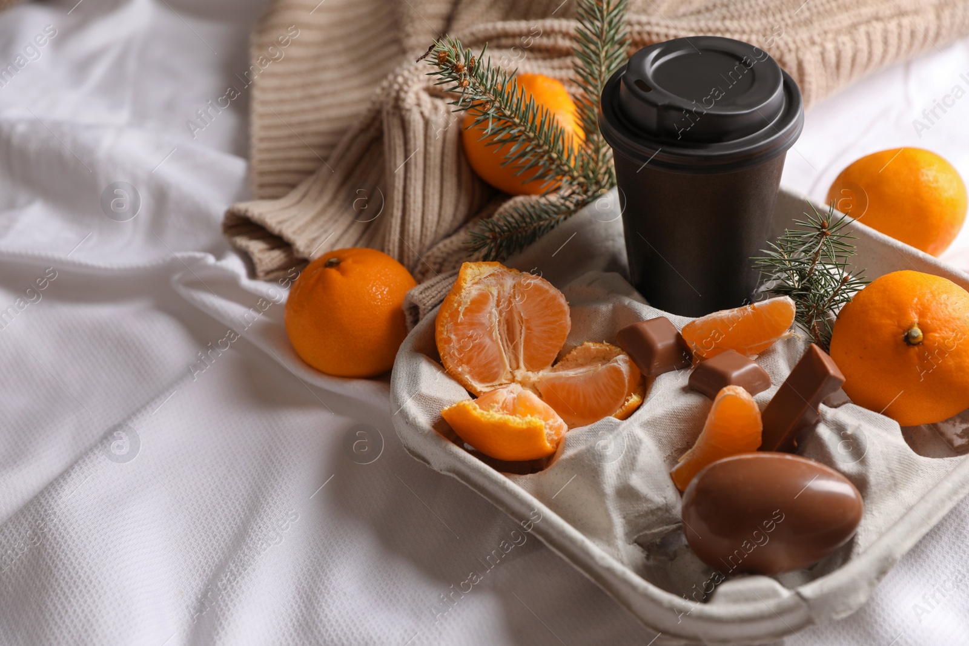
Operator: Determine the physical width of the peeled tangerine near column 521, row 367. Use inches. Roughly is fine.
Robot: ~3 inches
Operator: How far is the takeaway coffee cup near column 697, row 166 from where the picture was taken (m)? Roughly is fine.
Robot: ~0.44 meters
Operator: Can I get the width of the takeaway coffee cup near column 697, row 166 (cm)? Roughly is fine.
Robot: ~7 centimeters
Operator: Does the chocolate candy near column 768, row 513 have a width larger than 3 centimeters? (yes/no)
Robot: Yes
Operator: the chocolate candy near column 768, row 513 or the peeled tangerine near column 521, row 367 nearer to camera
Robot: The chocolate candy
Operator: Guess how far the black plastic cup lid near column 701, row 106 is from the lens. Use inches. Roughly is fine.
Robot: ~17 inches
